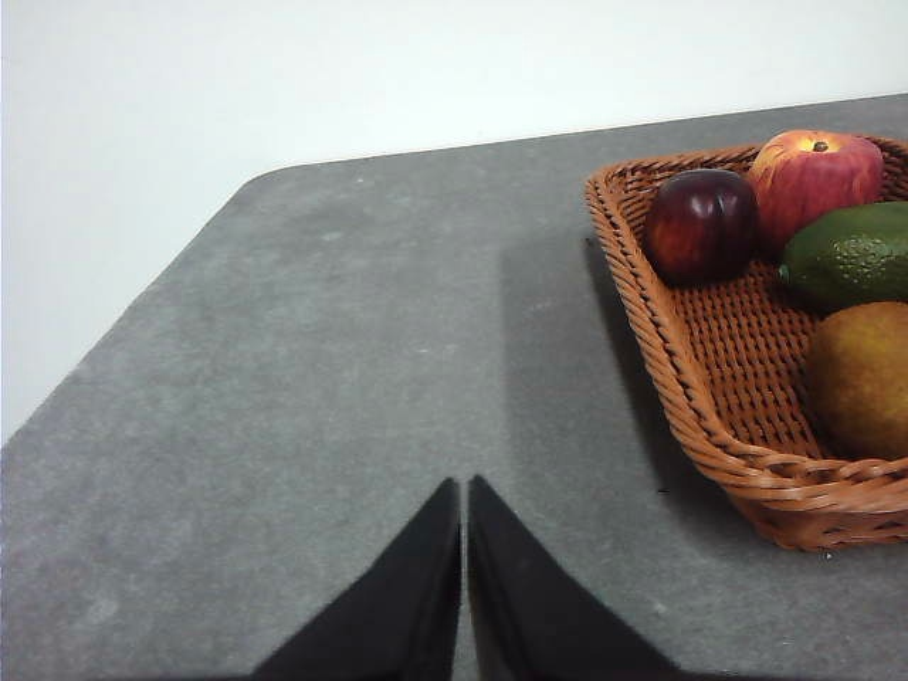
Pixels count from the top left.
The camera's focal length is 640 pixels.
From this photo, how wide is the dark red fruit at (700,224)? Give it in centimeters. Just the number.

6.2

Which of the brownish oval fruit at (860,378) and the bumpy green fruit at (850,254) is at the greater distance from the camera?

bumpy green fruit

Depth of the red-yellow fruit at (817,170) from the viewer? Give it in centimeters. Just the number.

34.3

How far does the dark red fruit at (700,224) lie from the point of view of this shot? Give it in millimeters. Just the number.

348

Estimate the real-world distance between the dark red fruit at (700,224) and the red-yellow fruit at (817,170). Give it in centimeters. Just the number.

6.6

